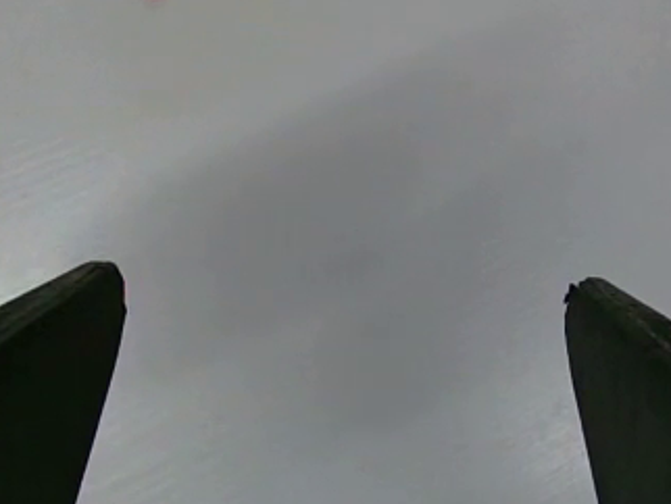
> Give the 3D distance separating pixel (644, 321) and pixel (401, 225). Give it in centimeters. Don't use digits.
twenty-six centimetres
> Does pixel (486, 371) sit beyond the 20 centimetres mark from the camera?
yes
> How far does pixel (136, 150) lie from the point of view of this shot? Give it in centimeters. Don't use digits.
thirty-five centimetres
